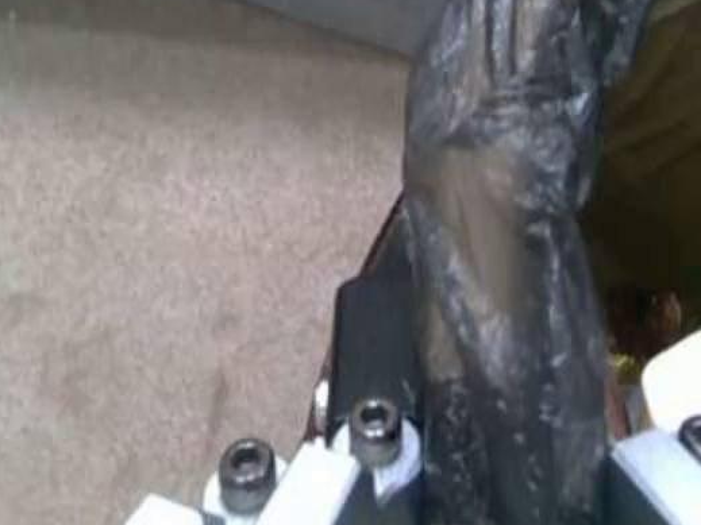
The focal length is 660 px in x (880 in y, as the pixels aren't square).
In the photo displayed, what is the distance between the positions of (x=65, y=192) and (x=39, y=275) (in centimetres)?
5.3

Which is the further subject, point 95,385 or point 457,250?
point 95,385

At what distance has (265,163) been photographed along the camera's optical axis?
521 millimetres

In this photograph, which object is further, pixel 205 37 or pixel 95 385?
pixel 205 37

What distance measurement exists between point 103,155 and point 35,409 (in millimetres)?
152

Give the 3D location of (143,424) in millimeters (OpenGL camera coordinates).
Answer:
(-131, -78, -424)

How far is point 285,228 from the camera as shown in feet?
1.65

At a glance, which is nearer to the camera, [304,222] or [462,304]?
[462,304]

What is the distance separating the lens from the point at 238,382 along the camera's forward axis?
1.466 feet

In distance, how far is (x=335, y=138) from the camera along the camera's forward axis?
54.6 centimetres

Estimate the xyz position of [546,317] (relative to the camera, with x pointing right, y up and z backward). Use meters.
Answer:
(0.028, -0.006, -0.094)

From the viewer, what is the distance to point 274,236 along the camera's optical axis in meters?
0.50

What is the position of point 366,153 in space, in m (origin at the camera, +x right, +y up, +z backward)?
(0.014, 0.068, -0.546)

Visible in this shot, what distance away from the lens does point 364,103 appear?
1.858ft

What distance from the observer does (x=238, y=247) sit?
488mm

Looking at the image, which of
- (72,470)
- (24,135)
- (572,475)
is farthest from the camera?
(24,135)

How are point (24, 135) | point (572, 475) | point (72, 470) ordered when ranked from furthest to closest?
point (24, 135)
point (72, 470)
point (572, 475)

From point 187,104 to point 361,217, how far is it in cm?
15.6

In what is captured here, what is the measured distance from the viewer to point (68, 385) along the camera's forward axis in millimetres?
423

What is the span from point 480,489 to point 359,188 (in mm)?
440

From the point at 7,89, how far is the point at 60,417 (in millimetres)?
205

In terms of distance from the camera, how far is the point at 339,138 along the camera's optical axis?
54.6cm
